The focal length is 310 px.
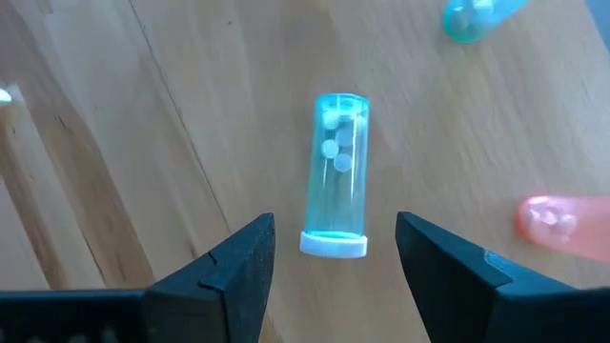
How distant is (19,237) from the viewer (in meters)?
0.27

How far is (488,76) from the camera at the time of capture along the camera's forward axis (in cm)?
14.6

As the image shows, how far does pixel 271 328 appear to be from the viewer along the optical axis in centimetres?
13.6

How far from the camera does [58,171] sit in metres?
0.28

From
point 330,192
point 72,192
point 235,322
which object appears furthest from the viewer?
point 72,192

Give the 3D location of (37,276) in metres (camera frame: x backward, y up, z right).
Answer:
(-0.272, -0.094, -0.244)

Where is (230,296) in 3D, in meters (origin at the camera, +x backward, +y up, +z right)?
(-0.061, -0.025, -0.016)

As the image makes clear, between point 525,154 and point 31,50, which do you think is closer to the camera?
point 525,154

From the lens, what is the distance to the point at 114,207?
0.910 ft

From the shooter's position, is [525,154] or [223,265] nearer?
[223,265]

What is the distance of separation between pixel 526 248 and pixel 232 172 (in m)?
0.14

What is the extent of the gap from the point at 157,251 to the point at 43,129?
15.1 centimetres

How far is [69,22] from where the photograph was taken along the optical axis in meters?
0.28

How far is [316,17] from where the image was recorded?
142 millimetres

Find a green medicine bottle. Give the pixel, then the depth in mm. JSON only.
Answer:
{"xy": [339, 175], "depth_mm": 134}

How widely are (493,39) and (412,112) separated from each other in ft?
0.18

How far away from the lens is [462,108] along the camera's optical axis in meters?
0.14
